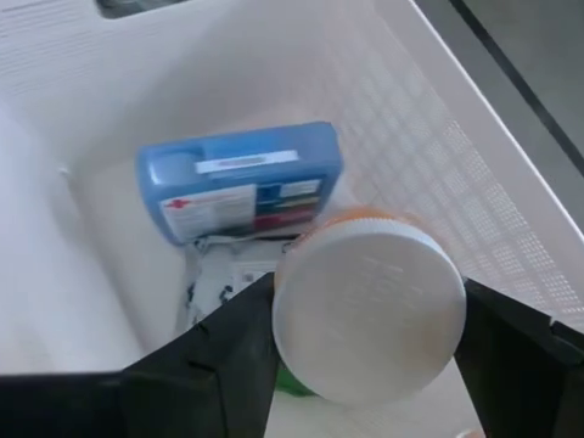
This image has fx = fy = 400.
distance camera to the spot at pixel (410, 296):
9 centimeters
range to the spot at pixel (465, 327):
9 centimeters
point-to-point distance the spot at pixel (465, 327)–the spot at pixel (44, 27):
31 centimeters
the spot at pixel (91, 269) distance from the spot at pixel (410, 296):
33 centimeters
camera-nearest of the spot at pixel (44, 27) and the spot at pixel (173, 297):
the spot at pixel (44, 27)
depth of the spot at pixel (228, 55):
37 centimeters
lens-to-spot at pixel (91, 269) distance:
36 centimeters
the spot at pixel (295, 127) depth:
31 centimeters
